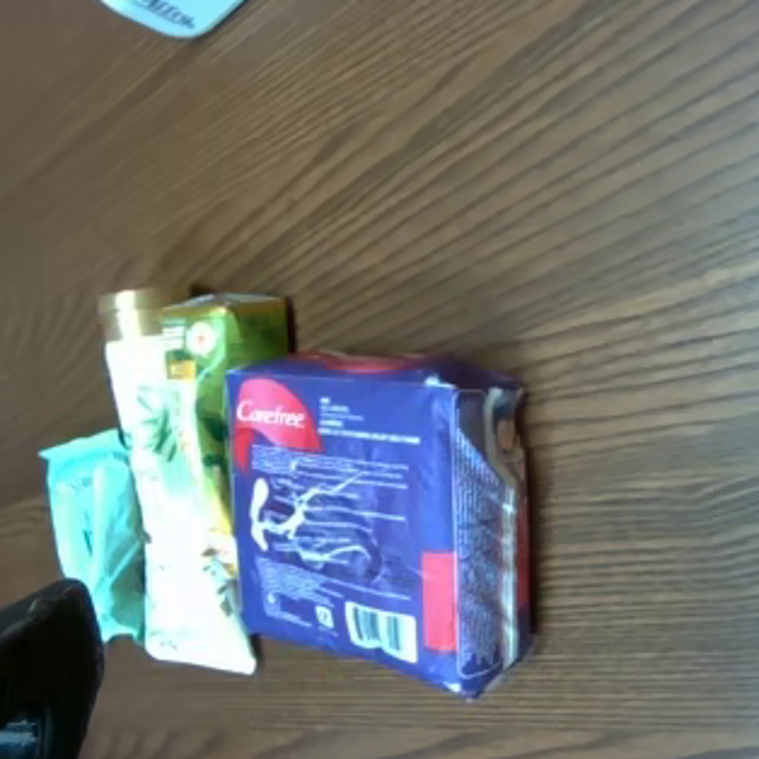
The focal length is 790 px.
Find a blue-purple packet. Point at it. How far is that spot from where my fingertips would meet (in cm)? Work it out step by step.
Where the fingertips would meet: pixel (472, 625), depth ≈ 9.5 cm
Blue-purple packet: pixel (380, 530), depth ≈ 29.3 cm
Forward = object depth - fingertip depth = 29.3 - 9.5 = 19.8 cm
Right of the fingertips ≈ -3.5 cm
Down from the fingertips ≈ 3.7 cm
Total distance = sqrt(forward^2 + right^2 + down^2) = sqrt(19.8^2 + (-3.5)^2 + 3.7^2) = 20.4 cm
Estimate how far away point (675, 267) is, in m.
0.29
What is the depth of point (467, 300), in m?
0.34
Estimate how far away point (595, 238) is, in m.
0.30
